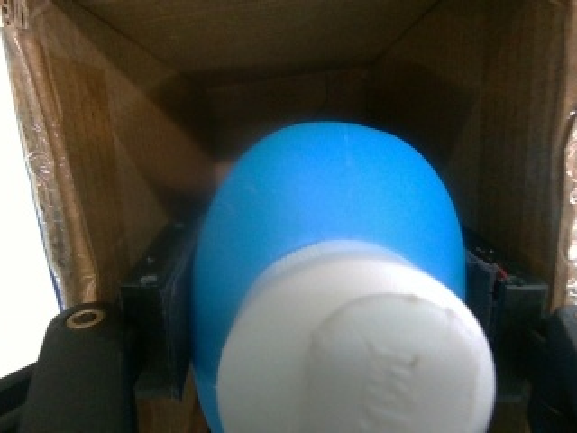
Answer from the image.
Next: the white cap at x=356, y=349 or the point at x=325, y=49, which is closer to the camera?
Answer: the white cap at x=356, y=349
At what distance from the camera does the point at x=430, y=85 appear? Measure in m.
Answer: 0.117m
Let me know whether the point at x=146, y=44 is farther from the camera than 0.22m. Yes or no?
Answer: no
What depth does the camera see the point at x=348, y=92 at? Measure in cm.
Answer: 23.1cm
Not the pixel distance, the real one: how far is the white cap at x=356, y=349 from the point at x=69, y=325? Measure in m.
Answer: 0.048m
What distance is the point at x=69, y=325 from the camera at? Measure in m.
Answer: 0.065m
